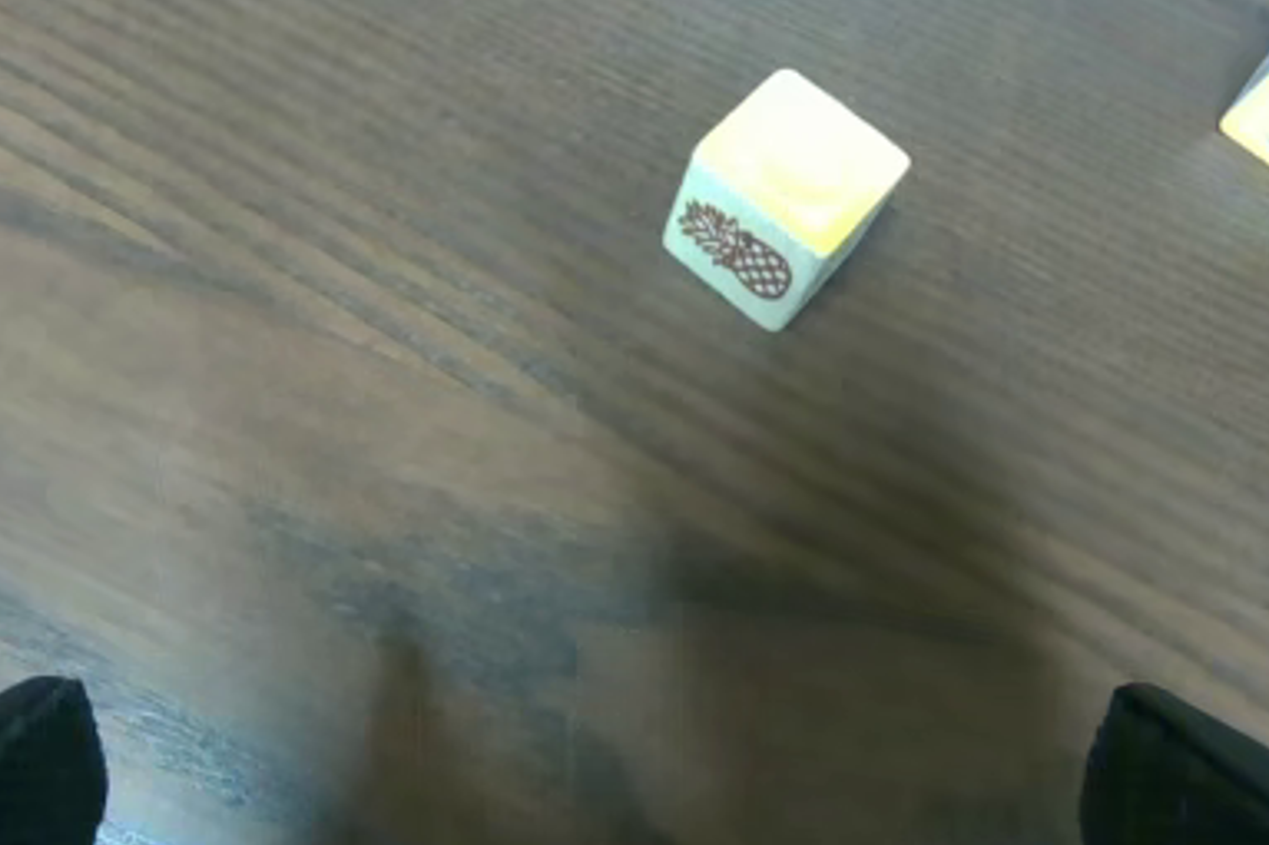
[request] Width across the cube seen at (x=793, y=173), please. Tell me briefly.
[reply] The cube seen at (x=793, y=173): about 1.6 in.
[request] Please report the distance between the lens and the cube seen at (x=793, y=173). Tell me briefly.
[reply] 7.2 in or so.
